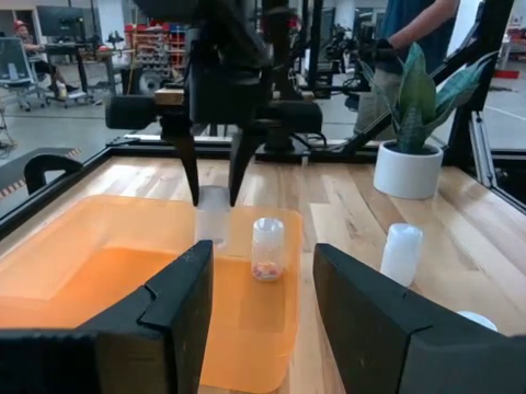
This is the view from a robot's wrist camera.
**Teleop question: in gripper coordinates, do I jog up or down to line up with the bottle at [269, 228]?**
Down.

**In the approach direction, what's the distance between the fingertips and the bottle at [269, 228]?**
About 24 cm.

